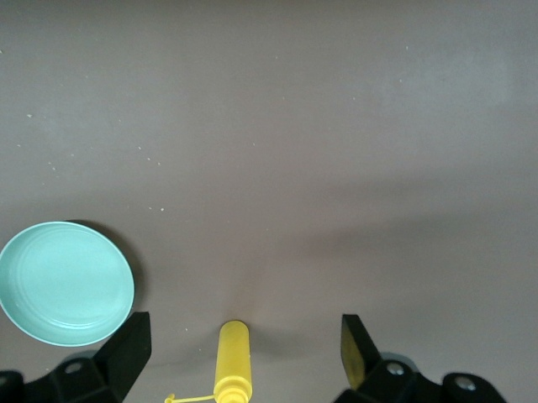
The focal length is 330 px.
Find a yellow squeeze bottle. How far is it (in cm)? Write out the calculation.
Location: (232, 371)
Opposite edges: (217, 361), (250, 361)
Size in pixels = 250 − 217 = 33 px
Actual size ≈ 4.4 cm
Distance = focal length × actual size / size in pixels = 330 × 4.4 / 33 = 44.0 cm
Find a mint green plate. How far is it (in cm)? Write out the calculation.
Location: (68, 285)
Opposite edges: (67, 222), (67, 345)
Size in pixels = 345 − 222 = 123 px
Actual size ≈ 19.4 cm
Distance = focal length × actual size / size in pixels = 330 × 19.4 / 123 = 52.0 cm
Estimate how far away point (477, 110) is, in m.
0.487
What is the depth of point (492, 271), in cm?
53.7
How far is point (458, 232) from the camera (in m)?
0.522
